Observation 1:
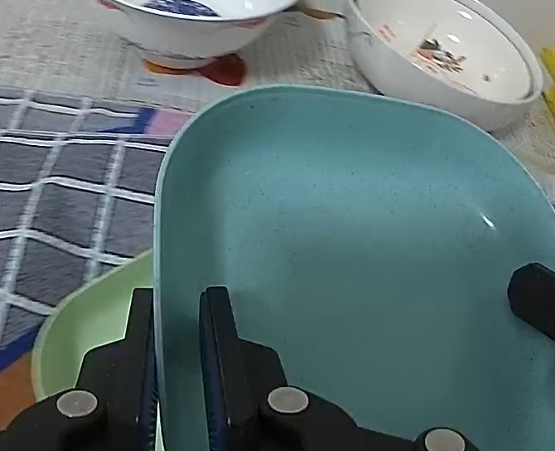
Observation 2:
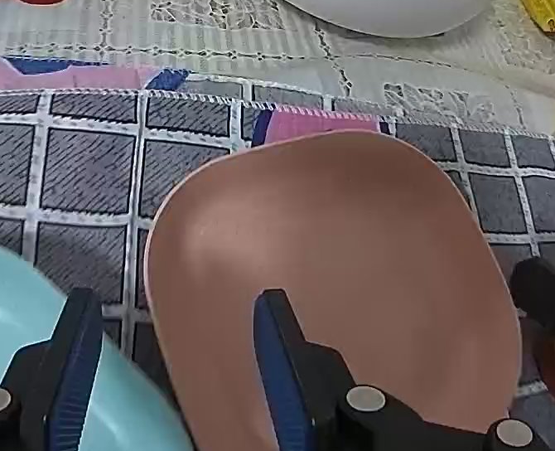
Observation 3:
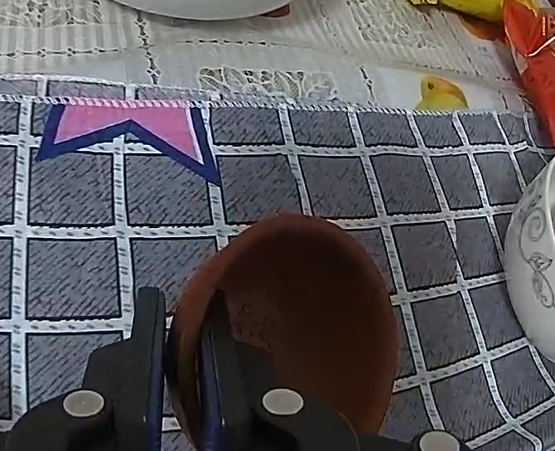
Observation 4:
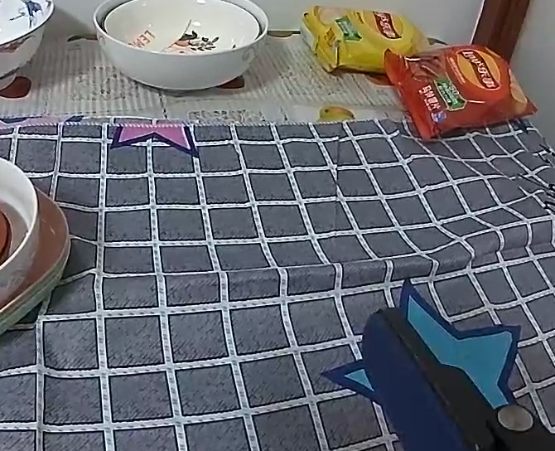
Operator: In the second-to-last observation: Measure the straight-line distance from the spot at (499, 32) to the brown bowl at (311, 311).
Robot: approximately 0.376 m
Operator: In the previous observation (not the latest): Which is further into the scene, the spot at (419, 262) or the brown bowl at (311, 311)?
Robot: the spot at (419, 262)
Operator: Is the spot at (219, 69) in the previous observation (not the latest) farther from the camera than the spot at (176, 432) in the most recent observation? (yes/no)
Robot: no
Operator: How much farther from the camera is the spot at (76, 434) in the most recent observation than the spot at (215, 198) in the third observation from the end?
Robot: 0.074 m
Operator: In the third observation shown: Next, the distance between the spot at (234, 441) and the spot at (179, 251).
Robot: approximately 0.140 m
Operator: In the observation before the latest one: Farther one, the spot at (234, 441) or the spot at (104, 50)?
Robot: the spot at (104, 50)
